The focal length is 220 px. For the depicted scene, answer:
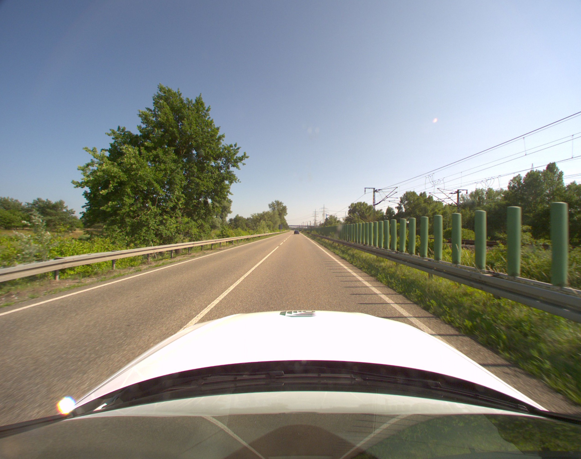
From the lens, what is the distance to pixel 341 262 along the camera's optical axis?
9995 mm

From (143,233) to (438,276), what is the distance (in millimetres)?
14885

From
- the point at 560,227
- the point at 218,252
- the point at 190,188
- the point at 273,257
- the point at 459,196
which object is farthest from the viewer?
the point at 459,196

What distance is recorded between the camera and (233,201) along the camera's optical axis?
20268mm

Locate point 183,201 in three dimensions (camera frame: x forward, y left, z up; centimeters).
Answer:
(1615, 822, 199)

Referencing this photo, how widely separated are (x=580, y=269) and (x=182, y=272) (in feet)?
35.7

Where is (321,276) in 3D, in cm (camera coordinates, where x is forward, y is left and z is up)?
(688, -86, -151)

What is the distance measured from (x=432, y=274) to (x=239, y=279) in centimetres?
550

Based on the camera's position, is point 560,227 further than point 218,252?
No

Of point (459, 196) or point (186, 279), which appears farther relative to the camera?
point (459, 196)

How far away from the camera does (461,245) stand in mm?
5130

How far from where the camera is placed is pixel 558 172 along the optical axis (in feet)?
257

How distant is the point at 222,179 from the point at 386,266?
588 inches

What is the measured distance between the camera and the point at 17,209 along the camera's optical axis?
79.4m

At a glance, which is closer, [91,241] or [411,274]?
[411,274]

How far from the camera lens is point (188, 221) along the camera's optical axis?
1803 cm

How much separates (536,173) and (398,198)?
8203cm

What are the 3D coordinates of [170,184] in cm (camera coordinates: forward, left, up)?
(1605, 918, 319)

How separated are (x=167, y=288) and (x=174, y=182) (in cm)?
1122

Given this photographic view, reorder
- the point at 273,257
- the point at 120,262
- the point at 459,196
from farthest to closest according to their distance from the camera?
the point at 459,196 > the point at 273,257 > the point at 120,262

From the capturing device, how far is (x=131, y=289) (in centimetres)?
567

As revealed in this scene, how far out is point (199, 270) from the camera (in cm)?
829

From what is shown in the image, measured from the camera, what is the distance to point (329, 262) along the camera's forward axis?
32.8 feet
